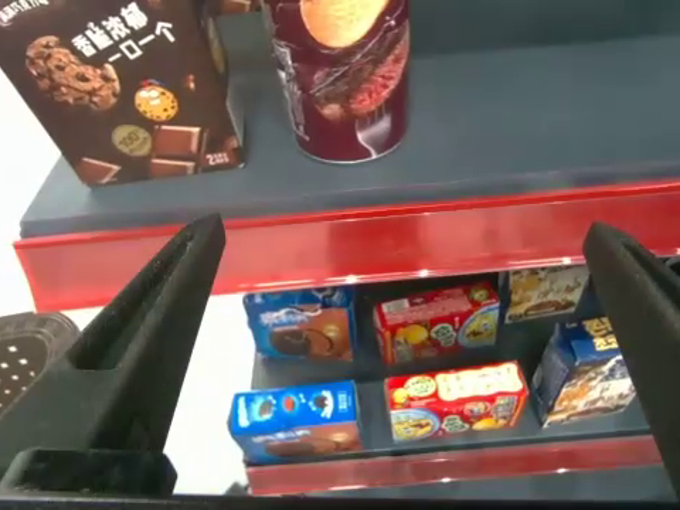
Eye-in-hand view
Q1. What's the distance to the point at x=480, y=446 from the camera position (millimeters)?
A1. 536

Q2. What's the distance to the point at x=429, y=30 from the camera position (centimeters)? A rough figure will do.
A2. 34

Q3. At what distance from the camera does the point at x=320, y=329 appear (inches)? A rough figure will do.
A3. 24

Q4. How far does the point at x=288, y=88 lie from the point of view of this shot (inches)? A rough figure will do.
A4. 9

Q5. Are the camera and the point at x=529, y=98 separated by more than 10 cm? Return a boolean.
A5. True

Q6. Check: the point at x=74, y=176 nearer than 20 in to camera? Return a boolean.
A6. True

